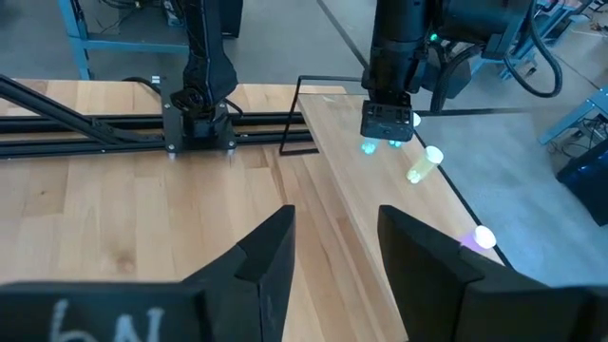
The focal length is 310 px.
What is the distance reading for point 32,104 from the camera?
0.416 m

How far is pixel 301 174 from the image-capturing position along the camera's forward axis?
61.8cm

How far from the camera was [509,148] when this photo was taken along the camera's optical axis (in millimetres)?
2620

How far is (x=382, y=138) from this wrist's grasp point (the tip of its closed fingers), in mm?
248

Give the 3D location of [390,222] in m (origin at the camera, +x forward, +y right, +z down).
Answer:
(0.089, 0.026, 0.016)

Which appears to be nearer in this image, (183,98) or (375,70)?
(375,70)

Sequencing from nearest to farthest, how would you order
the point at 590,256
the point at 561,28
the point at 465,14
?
the point at 465,14
the point at 590,256
the point at 561,28

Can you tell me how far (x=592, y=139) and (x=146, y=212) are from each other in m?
3.790

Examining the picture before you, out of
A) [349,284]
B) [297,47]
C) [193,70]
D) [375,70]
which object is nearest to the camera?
[375,70]

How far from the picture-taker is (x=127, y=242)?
1.455ft

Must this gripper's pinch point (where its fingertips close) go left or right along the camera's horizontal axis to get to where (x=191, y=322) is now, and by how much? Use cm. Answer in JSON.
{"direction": "left", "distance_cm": 2.3}

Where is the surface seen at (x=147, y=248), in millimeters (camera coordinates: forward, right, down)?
(447, -230, 120)

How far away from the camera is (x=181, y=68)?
2.108 meters

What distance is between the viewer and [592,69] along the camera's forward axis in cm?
395.6

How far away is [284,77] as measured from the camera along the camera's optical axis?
7.707 feet

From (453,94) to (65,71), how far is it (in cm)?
221.4

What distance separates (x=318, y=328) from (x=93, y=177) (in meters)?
0.430

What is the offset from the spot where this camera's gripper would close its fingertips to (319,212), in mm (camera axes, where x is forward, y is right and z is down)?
(464, 21, 65)

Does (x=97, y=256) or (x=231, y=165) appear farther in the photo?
(x=231, y=165)

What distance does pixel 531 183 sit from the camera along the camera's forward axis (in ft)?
7.828

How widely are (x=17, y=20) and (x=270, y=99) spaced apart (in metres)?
2.296

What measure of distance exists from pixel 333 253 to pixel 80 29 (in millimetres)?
1960

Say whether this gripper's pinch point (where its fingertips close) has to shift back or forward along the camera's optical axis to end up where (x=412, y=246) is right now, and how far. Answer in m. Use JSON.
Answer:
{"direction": "back", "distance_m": 0.033}

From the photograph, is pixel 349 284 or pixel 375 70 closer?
pixel 375 70

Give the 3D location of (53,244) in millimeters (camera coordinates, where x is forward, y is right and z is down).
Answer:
(414, -346, 107)

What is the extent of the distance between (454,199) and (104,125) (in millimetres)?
581

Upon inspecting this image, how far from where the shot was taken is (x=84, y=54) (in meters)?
1.766
